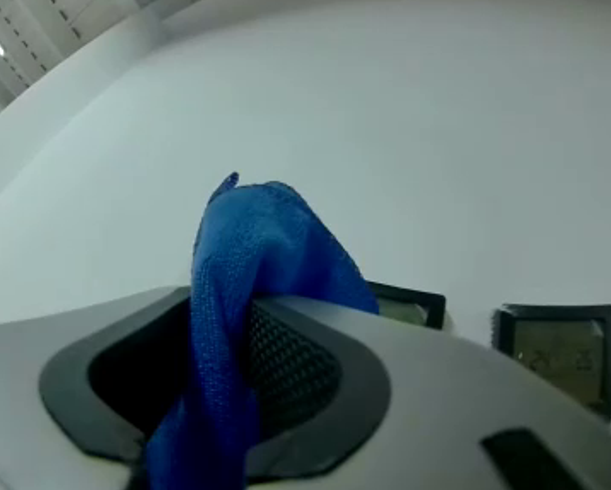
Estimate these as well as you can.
Is it the case that the point at (74,335) is closer to the camera than the blue cloth at (238,330)?

Yes.

Which is farther from the spot the photo was taken from, the point at (466,188) or the point at (222,311)?

The point at (466,188).

Please determine how far apart the point at (263,238) and the blue cloth at (238,330) are.

1.6 inches.

What's the camera's distance to the point at (94,243)?

11.5 inches.

Order the point at (451,311) and the point at (379,96) by distance to the camera: which is closest?

The point at (451,311).

How far does the point at (263,238) lie from the point of view of this shot?

4.2 inches.

